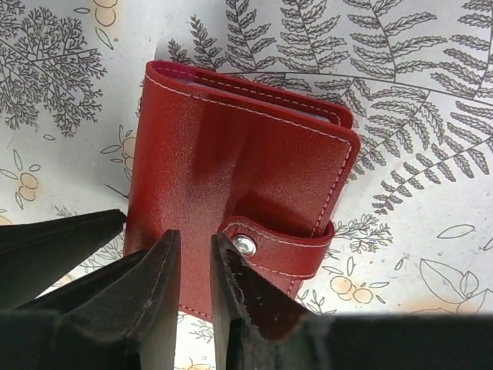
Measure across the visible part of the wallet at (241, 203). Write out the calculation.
Real span ≈ 7.8 cm
Opposite edges: (132, 176), (332, 226)
Apparent span = √((332 - 132)² + (226 - 176)²) = 206 px
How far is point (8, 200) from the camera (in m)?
0.21
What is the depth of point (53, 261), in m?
0.17
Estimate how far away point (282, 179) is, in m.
0.15
